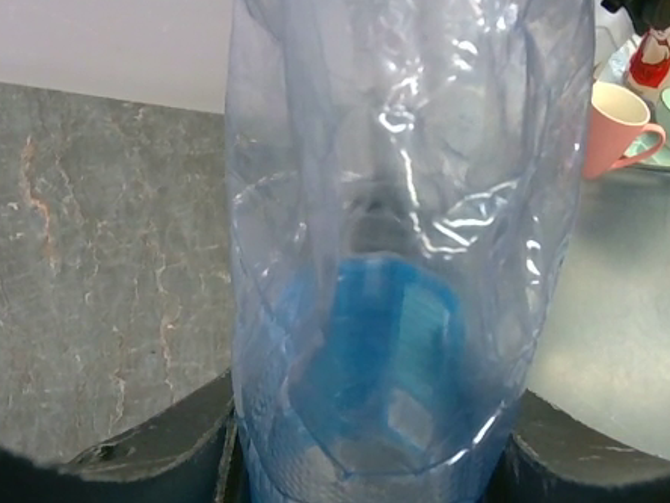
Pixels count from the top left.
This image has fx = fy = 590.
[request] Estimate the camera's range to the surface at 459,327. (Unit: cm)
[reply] 7.4
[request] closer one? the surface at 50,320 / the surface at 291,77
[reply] surface at 291,77
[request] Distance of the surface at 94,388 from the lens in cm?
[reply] 48.4
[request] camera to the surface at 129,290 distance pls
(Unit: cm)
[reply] 54.8
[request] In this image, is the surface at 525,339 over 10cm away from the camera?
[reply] Nope.
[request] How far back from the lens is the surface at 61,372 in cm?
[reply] 48.8
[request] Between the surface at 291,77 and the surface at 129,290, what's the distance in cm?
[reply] 50.8
